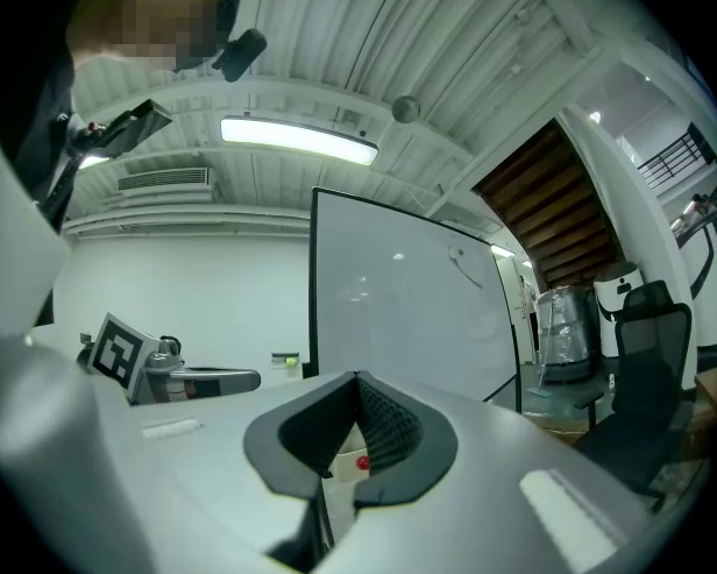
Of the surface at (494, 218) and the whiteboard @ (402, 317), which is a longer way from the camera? surface at (494, 218)
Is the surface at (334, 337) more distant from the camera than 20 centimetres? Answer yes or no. yes
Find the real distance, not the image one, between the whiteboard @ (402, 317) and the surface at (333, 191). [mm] 533
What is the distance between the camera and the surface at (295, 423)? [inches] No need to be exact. 2
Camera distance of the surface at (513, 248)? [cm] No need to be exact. 303
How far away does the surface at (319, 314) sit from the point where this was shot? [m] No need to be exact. 0.47
